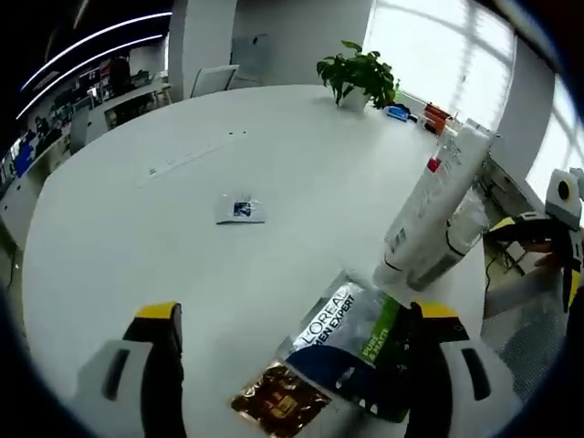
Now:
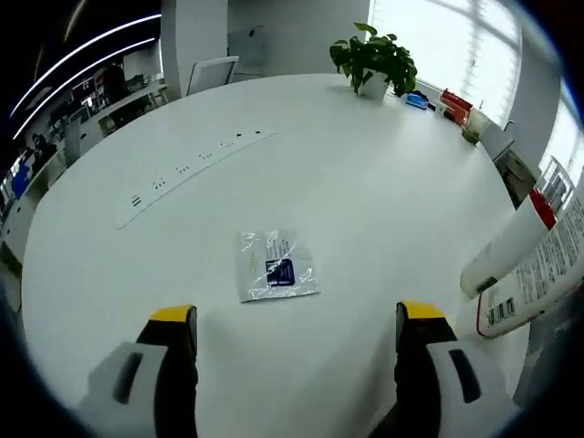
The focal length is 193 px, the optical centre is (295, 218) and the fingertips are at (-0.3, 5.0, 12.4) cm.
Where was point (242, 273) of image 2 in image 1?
[218, 210]
